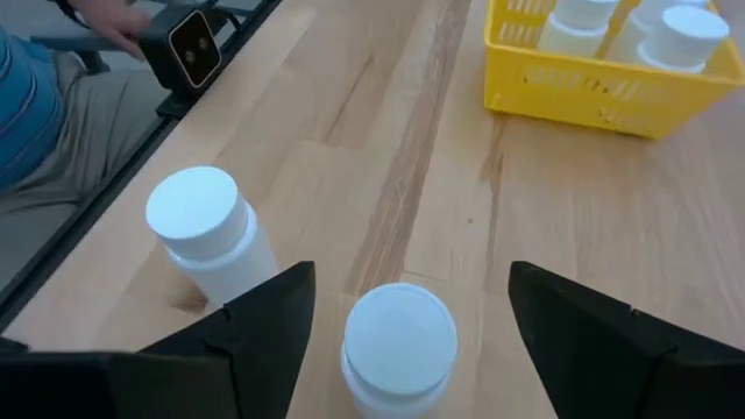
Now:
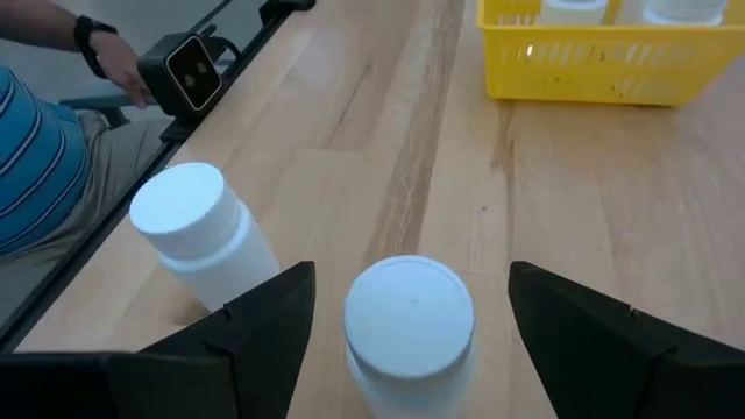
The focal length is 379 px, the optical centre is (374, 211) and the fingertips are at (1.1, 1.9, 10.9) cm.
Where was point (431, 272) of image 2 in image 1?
[422, 301]
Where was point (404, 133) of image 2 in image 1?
[401, 135]
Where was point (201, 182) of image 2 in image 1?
[215, 189]
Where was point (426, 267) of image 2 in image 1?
[418, 295]
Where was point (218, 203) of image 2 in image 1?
[231, 213]
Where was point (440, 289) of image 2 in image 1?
[432, 319]
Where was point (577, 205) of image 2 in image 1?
[553, 225]
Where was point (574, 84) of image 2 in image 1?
[566, 107]
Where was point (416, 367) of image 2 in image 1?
[405, 384]
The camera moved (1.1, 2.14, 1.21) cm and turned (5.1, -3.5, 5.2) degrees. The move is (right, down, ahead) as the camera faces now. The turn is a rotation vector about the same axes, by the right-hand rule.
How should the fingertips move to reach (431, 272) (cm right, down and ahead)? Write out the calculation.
Match in image 1: (422, 301)
Lens distortion: small
Corrected for the turn = (422, 301) rotated by (-5.1, 3.5, -5.2) degrees = (457, 333)
Disparity in y = 333 - 272 = 61 px
Pixels from centre = 333 - 211 = 122 px
Depth = (focal length × move down - pixels from centre × move ahead) / disparity = (379 × 2.14 - 122 × 1.21) / 61 = (811.06 - 147.62) / 61 = 663.44 / 61 = 10.9 cm
Right of the camera = (x - centre x) × depth / focal length = (431 - 374) × 10.9 / 379 = 1.6 cm
Down from the camera = (y - centre y) × depth / focal length = (272 - 211) × 10.9 / 379 = 1.8 cm
Offset = (right, down, depth) - fingertips = (1.6, 1.8, 10.9) - (1.1, 1.9, 10.9) = (0.5, -0.1, 0.0) cm
Between the fingers? yes
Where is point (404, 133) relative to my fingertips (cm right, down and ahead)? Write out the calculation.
Match in image 1: (401, 135)
Lens distortion: small
Corrected for the turn = (401, 135) rotated by (-5.1, 3.5, -5.2) degrees = (418, 166)
Disparity in y = 166 - 133 = 33 px
Pixels from centre = 166 - 211 = -45 px
Depth = (focal length × move down - pixels from centre × move ahead) / disparity = (379 × 2.14 - (-45) × 1.21) / 33 = (811.06 - (-54.45)) / 33 = 865.51 / 33 = 26.2 cm
Right of the camera = (x - centre x) × depth / focal length = (404 - 374) × 26.2 / 379 = 2.1 cm
Down from the camera = (y - centre y) × depth / focal length = (133 - 211) × 26.2 / 379 = -5.4 cm
Offset = (right, down, depth) - fingertips = (2.1, -5.4, 26.2) - (1.1, 1.9, 10.9) = (1.0, -7.3, 15.3) cm
Between the fingers? no
